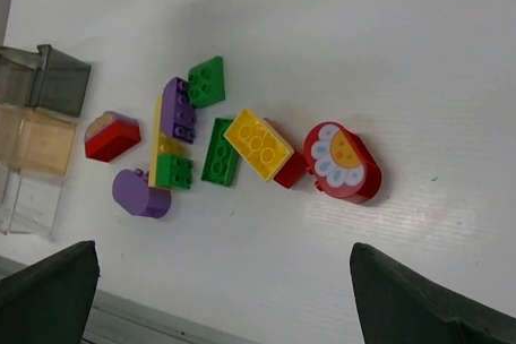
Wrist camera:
Input: Trimming the picture from its left side, which would disappear sooner: the purple brick at (178,113) or the yellow brick at (258,143)?
[a] the purple brick
[b] the yellow brick
Output: a
Input: Is a leftward move in the image the correct choice for getting from the purple brick at (178,113) to the yellow brick at (258,143)?
[a] yes
[b] no
Output: b
